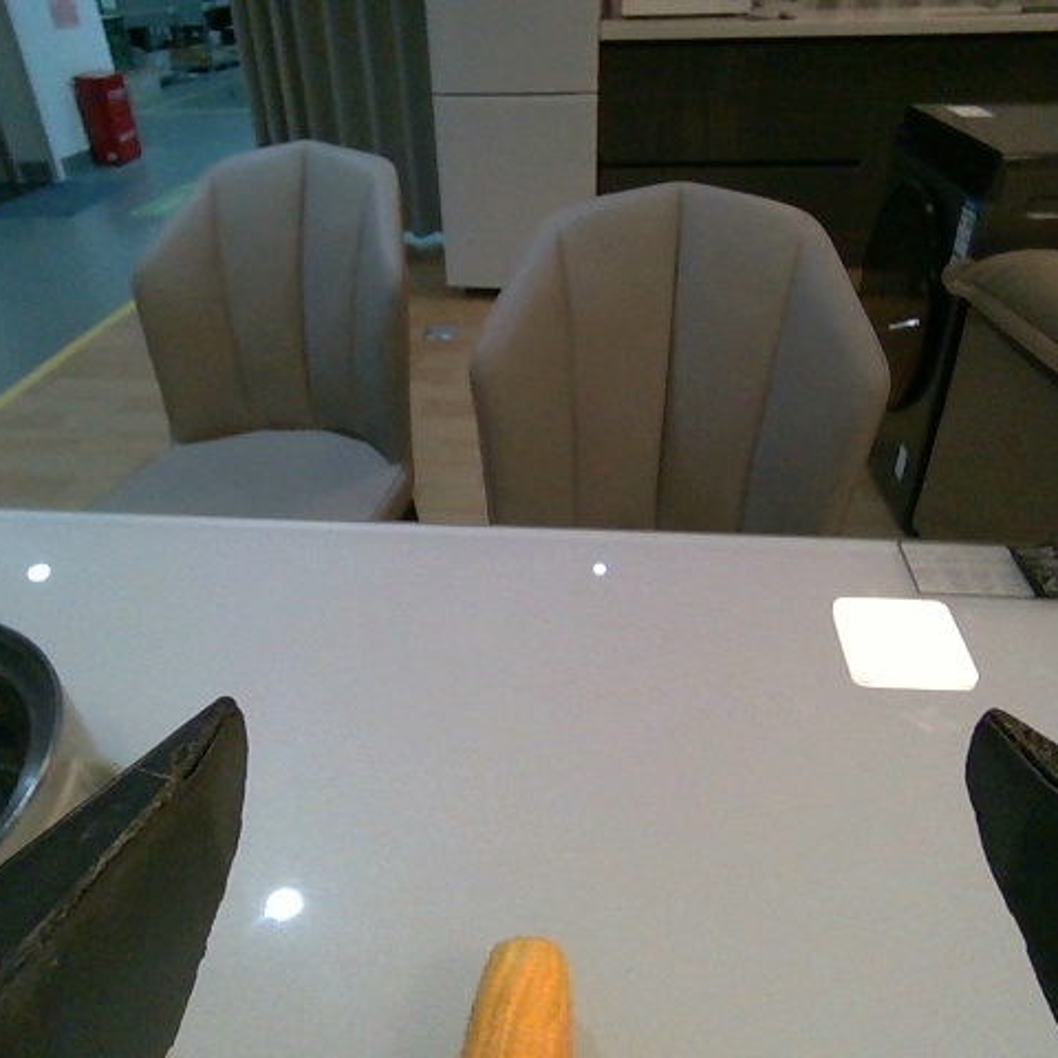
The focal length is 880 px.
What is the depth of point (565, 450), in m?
1.149
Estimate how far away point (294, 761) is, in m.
0.563
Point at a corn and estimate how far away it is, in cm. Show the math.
Pixel: (523, 1006)
Opposite edges: (474, 997), (571, 997)
Size in pixels = 571 - 474 = 97 px
Actual size ≈ 4.2 cm
Depth = focal length × actual size / size in pixels = 880 × 4.2 / 97 = 38.1 cm
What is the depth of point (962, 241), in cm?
174.2
